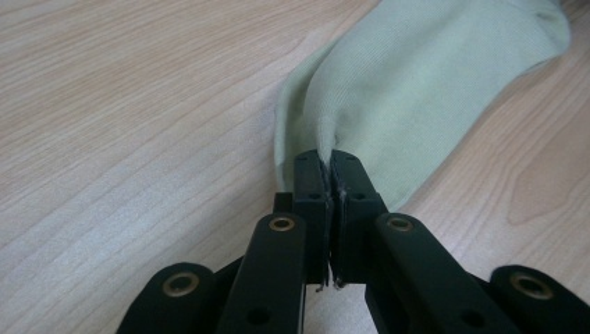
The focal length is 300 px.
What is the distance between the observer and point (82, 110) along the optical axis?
0.413ft

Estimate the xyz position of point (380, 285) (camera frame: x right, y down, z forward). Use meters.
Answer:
(0.020, 0.028, 0.071)

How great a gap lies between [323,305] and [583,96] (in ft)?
0.588

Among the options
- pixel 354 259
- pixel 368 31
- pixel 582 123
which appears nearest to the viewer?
pixel 354 259

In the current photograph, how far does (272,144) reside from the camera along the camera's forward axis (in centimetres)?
12.6

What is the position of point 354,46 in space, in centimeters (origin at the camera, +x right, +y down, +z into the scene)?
(2.5, -4.9, 12.2)

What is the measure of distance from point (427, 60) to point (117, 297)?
157mm

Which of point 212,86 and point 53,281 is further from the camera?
point 212,86

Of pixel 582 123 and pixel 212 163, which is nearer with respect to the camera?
pixel 212 163

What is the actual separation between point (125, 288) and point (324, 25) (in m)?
0.149

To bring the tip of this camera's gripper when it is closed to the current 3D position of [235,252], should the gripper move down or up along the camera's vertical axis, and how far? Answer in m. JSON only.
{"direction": "down", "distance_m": 0.026}

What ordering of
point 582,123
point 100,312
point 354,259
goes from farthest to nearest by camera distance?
point 582,123
point 100,312
point 354,259

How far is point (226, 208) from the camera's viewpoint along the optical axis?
0.389 feet

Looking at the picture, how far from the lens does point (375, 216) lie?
0.249 feet

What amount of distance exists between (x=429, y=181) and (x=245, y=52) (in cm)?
10.3

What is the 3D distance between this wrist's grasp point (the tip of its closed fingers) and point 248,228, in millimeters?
33

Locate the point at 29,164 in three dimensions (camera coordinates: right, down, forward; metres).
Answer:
(-0.102, -0.001, 0.115)

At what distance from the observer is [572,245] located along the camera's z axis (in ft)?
0.425

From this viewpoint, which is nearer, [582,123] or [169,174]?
[169,174]

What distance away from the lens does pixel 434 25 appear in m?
0.144

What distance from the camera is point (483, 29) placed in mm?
155

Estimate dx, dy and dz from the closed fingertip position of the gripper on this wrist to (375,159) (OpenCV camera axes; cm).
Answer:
(2.0, -0.9, 0.1)

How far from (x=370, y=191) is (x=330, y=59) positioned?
0.214 ft

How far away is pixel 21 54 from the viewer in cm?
13.1

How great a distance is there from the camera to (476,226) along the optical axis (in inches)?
5.06

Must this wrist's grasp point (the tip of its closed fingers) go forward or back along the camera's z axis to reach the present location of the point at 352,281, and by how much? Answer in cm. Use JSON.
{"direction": "back", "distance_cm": 3.4}

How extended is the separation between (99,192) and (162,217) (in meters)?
0.026
